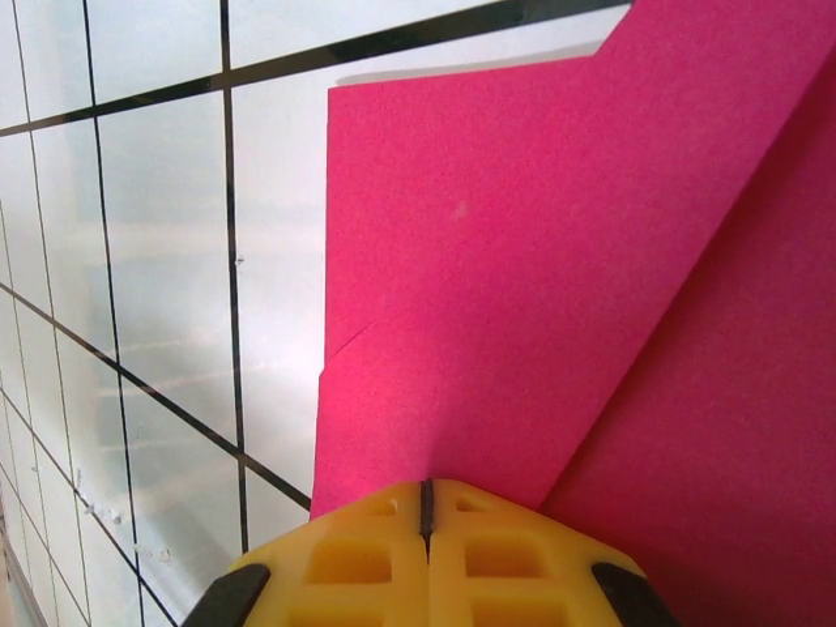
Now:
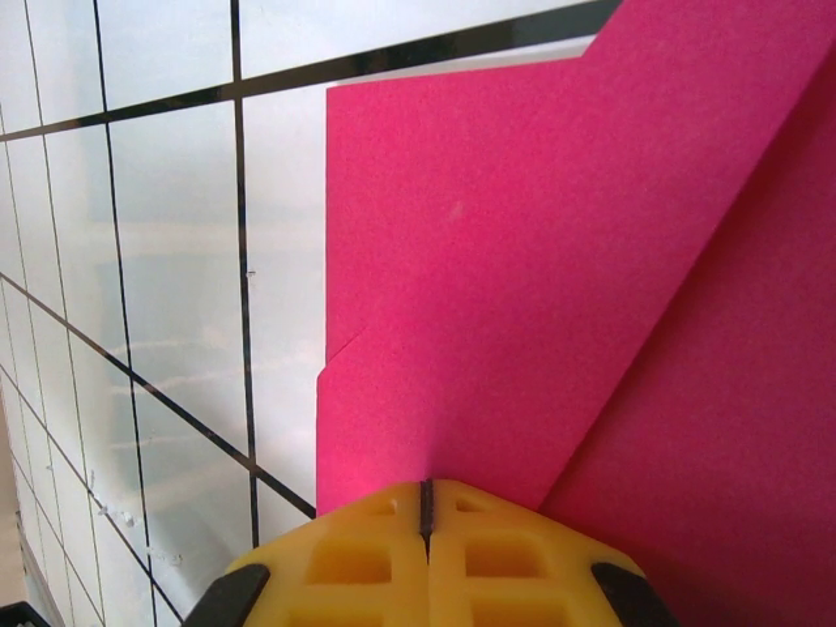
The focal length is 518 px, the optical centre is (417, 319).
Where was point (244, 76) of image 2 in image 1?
[234, 66]
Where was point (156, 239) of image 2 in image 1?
[144, 236]
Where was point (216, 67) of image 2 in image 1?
[205, 56]
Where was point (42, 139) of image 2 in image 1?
[29, 135]
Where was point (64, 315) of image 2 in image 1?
[52, 316]
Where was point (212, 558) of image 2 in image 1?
[205, 557]
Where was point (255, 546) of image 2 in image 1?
[245, 544]
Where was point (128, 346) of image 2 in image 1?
[117, 347]
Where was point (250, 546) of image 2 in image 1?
[240, 544]
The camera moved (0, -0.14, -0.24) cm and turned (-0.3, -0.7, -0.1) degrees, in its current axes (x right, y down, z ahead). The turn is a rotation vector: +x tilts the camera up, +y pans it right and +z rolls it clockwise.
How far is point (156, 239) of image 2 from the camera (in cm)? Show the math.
In image 1: (144, 236)
Lens distortion: small
Without the rotation = (144, 236) rotated by (0.3, 0.7, 0.1) degrees = (152, 233)
Shift in y = 233 - 239 = -6 px, too small to triangulate
Depth by eye ~ 17.1 cm
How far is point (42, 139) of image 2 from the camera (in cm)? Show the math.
In image 1: (29, 135)
Lens distortion: small
Without the rotation = (29, 135) rotated by (0.3, 0.7, 0.1) degrees = (38, 133)
Shift in y = 133 - 139 = -6 px, too small to triangulate
Depth by eye ~ 25.7 cm
